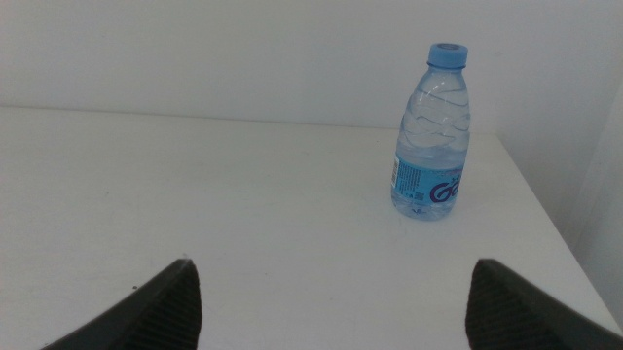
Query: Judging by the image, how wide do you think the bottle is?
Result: ~0.063 meters
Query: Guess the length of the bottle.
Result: ~0.164 meters
